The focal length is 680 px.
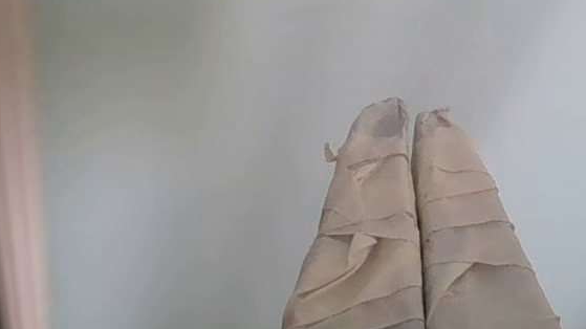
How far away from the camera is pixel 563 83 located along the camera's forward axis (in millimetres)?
325

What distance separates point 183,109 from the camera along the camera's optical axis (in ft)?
0.90

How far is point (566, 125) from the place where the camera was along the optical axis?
13.91 inches

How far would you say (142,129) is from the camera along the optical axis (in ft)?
0.90

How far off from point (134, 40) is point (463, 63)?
0.14 meters

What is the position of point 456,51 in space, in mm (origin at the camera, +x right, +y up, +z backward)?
(71, 48, -291)

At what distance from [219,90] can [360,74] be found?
0.06m

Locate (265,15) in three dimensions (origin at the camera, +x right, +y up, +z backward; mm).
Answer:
(-9, 54, -250)

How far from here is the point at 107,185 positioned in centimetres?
29.1

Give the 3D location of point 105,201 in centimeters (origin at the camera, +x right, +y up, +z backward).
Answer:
(-7.9, -1.6, -29.9)

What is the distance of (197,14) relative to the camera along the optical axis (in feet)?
0.79

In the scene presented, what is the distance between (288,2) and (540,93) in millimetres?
147

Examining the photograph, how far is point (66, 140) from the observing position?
0.879 ft

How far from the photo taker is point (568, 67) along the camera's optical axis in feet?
1.04

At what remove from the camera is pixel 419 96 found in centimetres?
30.5
